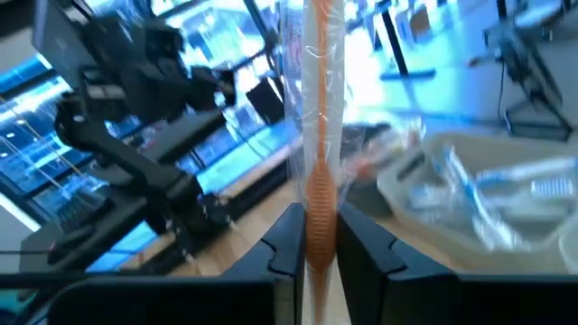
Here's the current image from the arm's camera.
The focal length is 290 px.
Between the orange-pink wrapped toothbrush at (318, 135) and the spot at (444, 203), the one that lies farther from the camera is the spot at (444, 203).
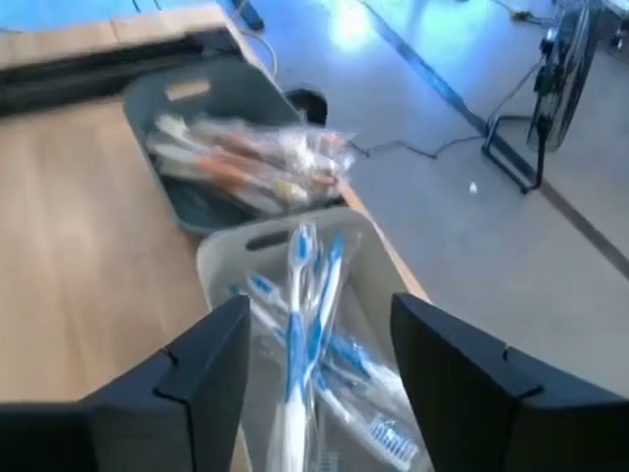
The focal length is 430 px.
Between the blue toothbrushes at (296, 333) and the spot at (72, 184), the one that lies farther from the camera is the spot at (72, 184).
